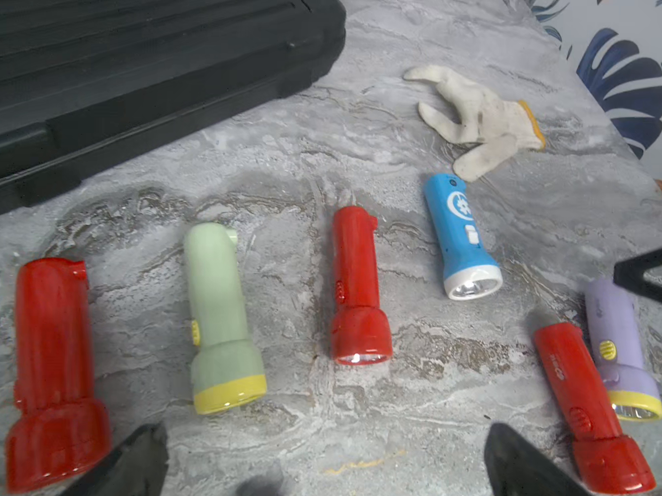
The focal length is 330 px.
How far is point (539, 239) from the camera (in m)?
0.376
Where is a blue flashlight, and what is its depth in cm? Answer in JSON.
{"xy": [473, 273], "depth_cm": 27.9}
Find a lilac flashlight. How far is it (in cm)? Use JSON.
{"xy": [628, 382], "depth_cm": 28.2}
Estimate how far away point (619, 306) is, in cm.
31.9
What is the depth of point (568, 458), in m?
0.284
